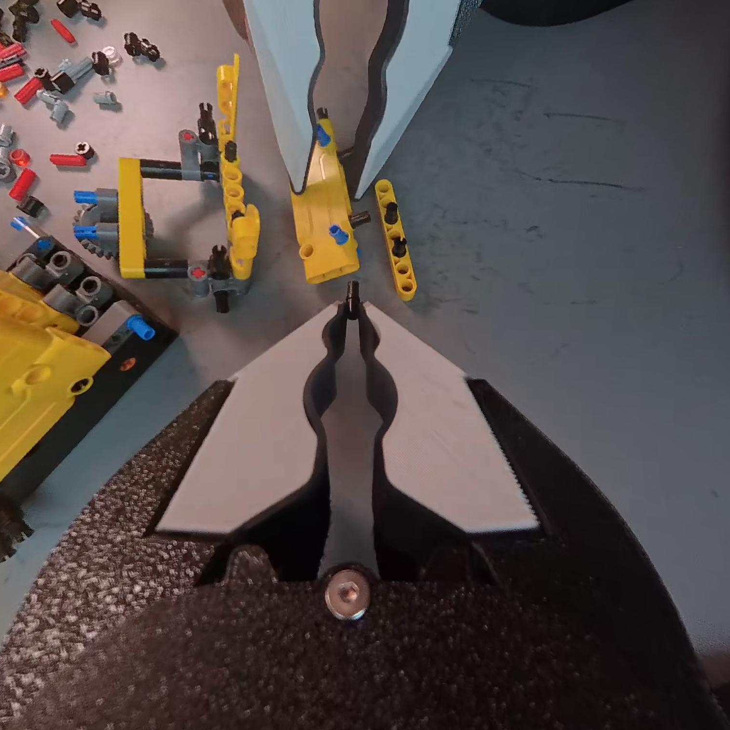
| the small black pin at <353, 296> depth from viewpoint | 14.4cm. |
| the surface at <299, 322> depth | 16.6cm. |
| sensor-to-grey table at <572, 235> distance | 17.2cm. |
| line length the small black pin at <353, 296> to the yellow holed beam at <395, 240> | 3.6cm. |
